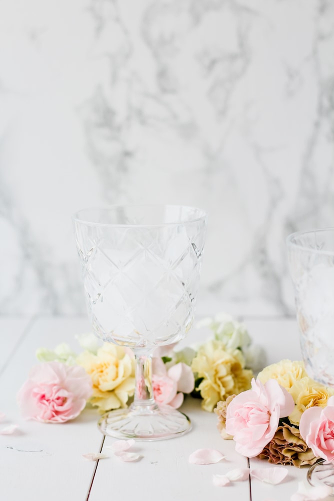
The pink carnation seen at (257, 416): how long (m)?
Around 0.050 metres.
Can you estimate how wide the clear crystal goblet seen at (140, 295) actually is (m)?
Around 0.073 metres.
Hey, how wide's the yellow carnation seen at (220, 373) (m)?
Around 0.043 metres.
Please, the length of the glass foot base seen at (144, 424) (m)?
Around 0.064 metres.
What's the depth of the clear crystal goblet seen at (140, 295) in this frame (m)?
Around 0.659 metres.
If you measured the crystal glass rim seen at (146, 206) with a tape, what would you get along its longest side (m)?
Around 0.093 metres.
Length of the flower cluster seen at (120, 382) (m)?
Around 0.177 metres.
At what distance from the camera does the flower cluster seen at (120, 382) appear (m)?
Around 0.724 metres.
